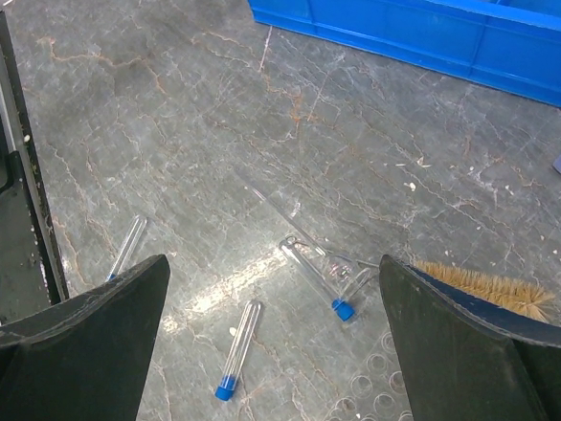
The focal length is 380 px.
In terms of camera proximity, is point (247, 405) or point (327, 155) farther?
point (327, 155)

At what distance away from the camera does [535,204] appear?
300 mm

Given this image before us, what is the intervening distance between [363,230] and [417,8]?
7.33 inches

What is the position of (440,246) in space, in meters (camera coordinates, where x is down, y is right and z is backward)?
(0.030, 0.132, -0.308)

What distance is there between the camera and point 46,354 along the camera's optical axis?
0.233 feet

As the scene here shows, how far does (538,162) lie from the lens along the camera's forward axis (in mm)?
309

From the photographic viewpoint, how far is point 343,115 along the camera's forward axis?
0.371 m

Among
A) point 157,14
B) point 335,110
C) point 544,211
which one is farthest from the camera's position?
point 157,14

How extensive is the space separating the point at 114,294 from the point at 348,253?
246 mm

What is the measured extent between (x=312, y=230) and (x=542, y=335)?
269 mm

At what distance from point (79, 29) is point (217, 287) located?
0.435 metres

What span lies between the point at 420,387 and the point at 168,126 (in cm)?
38.6

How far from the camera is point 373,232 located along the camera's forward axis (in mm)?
326

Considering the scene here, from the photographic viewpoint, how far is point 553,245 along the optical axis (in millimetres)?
287

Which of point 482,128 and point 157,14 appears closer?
point 482,128

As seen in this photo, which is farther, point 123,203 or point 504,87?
point 123,203

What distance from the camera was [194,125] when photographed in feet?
1.360

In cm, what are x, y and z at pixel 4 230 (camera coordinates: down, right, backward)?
(2.3, -32.6, -43.5)

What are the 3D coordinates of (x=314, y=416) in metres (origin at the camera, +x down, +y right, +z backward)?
(0.162, 0.027, -0.291)

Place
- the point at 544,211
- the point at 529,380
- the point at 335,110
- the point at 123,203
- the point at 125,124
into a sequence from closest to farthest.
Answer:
the point at 529,380 → the point at 544,211 → the point at 335,110 → the point at 123,203 → the point at 125,124

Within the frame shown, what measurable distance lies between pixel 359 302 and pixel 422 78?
8.73 inches

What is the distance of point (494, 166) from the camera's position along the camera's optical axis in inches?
12.49

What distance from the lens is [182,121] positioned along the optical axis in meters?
0.421
